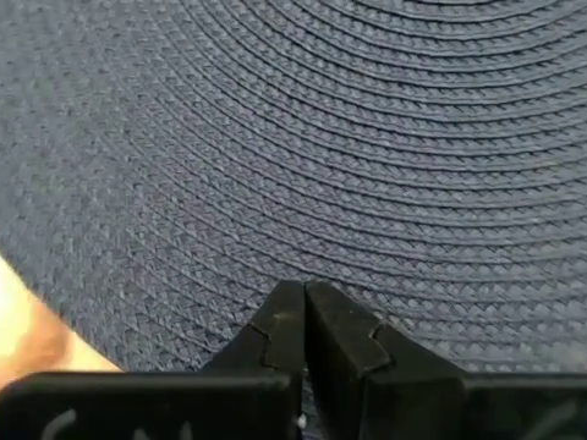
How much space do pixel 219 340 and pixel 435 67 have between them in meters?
0.110

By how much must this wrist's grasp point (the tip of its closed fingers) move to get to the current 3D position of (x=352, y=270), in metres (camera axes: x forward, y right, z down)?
(0.008, 0.014, -0.005)

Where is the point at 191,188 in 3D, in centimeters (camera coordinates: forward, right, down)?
(12.2, -3.2, -1.0)

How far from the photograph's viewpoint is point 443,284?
0.119m

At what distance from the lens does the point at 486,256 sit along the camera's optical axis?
0.401 ft

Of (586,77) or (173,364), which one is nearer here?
(173,364)

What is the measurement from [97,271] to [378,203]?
8.8 cm

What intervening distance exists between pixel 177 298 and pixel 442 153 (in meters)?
0.094

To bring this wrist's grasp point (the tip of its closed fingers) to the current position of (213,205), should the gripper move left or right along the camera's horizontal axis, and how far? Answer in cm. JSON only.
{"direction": "left", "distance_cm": 2.7}

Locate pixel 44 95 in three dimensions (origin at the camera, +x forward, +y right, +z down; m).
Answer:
(0.122, -0.080, -0.040)

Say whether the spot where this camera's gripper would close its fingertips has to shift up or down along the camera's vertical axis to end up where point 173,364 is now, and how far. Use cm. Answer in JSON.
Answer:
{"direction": "down", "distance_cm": 2.2}

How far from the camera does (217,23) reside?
126 millimetres

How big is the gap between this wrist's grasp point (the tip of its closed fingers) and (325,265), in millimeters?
12

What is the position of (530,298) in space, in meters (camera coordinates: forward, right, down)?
(0.119, 0.068, 0.023)

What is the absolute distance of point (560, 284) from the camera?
0.120 meters

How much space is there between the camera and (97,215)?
4.67 inches

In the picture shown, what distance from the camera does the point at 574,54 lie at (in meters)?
0.133

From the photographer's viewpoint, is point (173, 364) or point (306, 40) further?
point (306, 40)

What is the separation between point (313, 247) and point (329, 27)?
0.233 feet

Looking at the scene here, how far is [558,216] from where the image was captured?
0.412ft

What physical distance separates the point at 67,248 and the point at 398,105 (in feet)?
0.374

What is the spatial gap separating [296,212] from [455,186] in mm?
50

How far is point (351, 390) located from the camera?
6.6 centimetres

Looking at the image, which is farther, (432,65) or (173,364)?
(432,65)

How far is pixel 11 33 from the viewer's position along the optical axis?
0.119 m
